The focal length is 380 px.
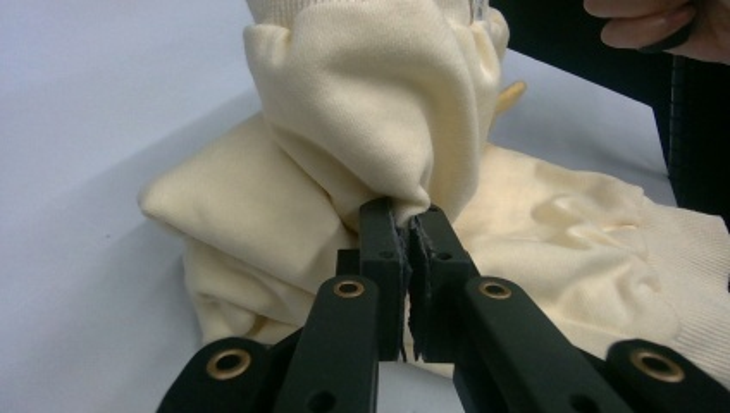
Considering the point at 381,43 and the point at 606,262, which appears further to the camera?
the point at 606,262

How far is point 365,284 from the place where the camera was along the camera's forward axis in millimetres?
72

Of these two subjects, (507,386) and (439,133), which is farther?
(439,133)

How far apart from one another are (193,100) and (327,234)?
15.4cm

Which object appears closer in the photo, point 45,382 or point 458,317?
point 458,317

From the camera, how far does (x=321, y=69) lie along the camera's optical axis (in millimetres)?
86

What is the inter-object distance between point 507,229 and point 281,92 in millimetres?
113

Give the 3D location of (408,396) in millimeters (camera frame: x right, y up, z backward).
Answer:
(15, -65, -127)

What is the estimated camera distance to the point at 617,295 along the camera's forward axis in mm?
129

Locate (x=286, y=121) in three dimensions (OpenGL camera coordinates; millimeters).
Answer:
(-20, 22, -95)

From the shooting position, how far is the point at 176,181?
94 millimetres

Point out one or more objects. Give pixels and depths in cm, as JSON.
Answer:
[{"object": "cream knit garment", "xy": [362, 110], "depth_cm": 9.0}]

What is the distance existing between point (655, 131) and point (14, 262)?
450 millimetres

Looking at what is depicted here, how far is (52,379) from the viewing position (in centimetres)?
10.5

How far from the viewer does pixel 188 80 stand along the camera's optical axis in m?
0.220

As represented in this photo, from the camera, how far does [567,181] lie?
6.93 inches

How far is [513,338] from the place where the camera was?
2.27 inches

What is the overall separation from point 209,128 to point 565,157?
238 millimetres
